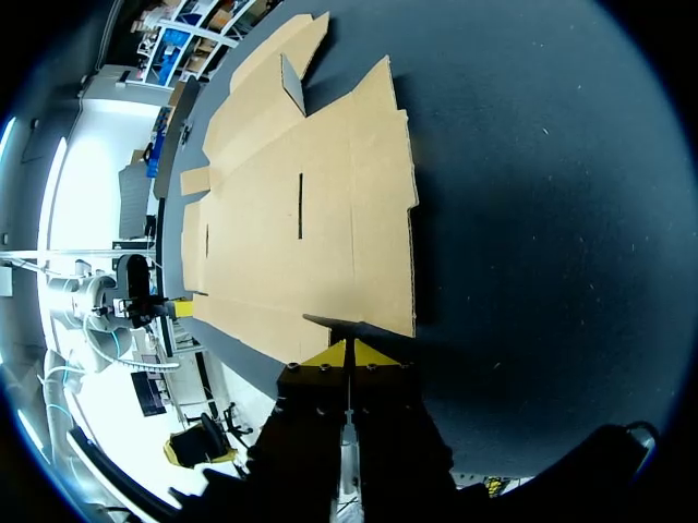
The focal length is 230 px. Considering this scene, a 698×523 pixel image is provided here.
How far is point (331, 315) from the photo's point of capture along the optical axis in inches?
5.01

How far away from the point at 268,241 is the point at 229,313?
0.11m

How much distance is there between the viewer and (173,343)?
993mm

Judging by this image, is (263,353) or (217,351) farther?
(217,351)

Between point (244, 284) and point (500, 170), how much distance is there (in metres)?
0.20

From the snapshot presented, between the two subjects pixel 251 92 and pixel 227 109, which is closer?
pixel 251 92

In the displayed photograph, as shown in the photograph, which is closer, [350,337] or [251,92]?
[350,337]

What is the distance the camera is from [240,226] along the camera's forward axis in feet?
0.65

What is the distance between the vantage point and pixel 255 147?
0.19m

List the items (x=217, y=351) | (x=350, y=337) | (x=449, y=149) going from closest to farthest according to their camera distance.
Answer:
(x=449, y=149)
(x=350, y=337)
(x=217, y=351)

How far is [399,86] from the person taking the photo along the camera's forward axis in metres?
0.10

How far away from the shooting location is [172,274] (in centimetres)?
44.9

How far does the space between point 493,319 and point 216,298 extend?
270mm

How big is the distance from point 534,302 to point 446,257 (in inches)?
1.69

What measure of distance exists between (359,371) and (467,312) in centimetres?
4.9

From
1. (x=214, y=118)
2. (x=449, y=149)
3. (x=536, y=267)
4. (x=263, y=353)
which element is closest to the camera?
(x=536, y=267)

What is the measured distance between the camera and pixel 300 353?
139 mm

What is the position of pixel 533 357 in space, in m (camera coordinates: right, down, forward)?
(0.074, 0.039, 0.065)

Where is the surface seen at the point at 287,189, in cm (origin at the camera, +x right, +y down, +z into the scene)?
(-4.5, -5.2, 15.4)

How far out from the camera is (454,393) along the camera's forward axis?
0.280 ft

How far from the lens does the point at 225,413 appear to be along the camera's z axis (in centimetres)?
215.0

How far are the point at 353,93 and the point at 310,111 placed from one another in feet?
0.14

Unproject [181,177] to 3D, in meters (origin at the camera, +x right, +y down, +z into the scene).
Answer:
(-0.233, -0.117, 0.237)
